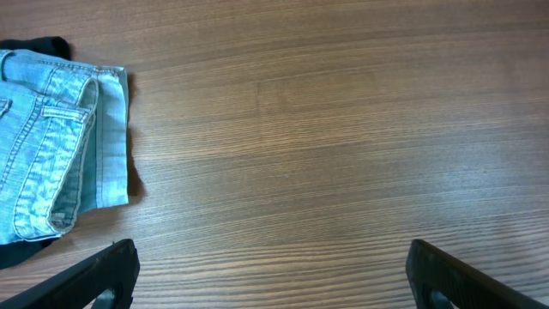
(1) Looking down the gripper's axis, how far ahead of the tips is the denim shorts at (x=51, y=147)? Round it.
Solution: ~20 cm
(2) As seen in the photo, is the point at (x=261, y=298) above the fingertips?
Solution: no
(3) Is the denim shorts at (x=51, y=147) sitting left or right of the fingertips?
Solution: left
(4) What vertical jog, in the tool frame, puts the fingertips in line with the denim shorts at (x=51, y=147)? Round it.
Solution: 5 cm down
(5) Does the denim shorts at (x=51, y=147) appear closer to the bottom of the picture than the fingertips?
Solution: no
